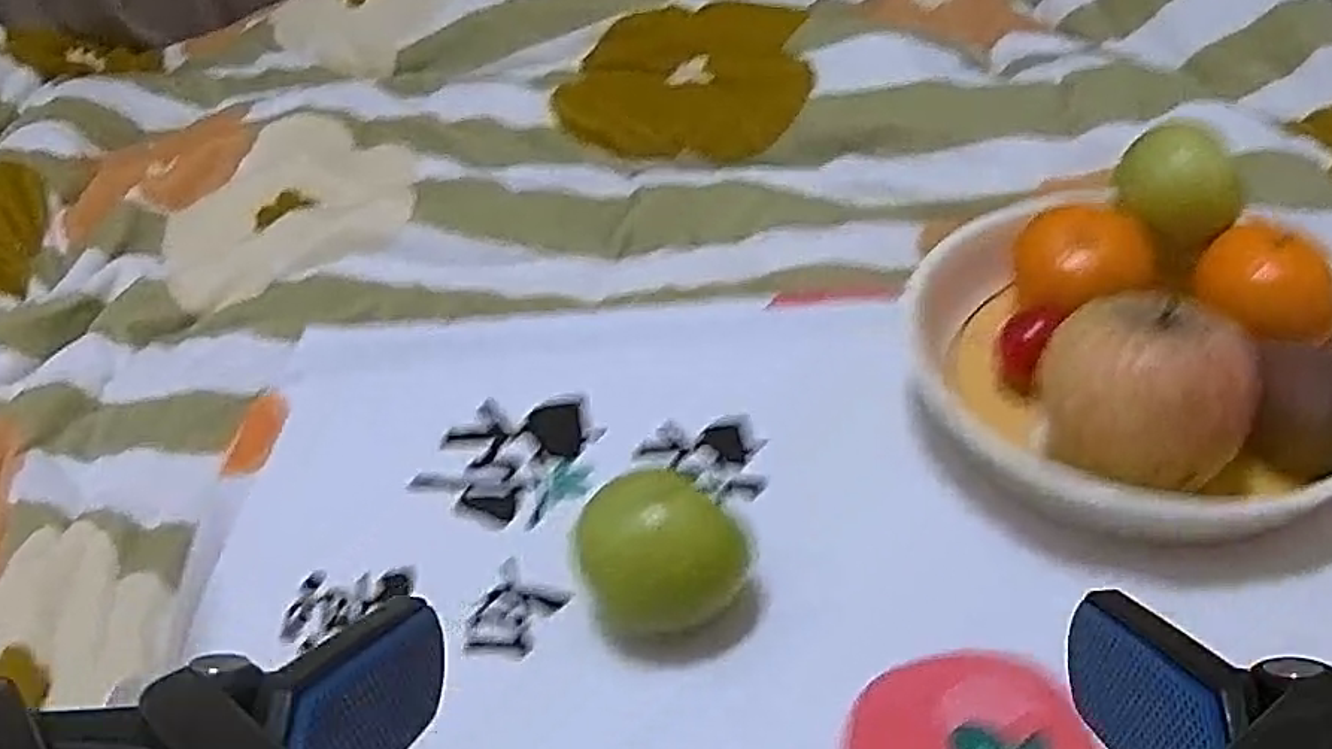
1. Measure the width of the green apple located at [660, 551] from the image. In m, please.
0.048 m
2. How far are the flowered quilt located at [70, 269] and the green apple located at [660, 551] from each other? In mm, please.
853 mm
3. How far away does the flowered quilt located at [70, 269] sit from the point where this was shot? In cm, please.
89.6 cm
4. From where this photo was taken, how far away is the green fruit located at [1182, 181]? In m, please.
0.422 m
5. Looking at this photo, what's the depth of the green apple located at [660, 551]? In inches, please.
12.6 in
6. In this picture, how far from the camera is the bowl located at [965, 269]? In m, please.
0.449 m
